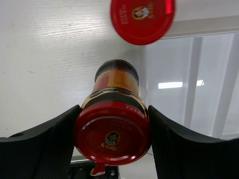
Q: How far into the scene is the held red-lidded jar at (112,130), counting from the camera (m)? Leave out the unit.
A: 0.113
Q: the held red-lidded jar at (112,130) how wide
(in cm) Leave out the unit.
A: 6.3
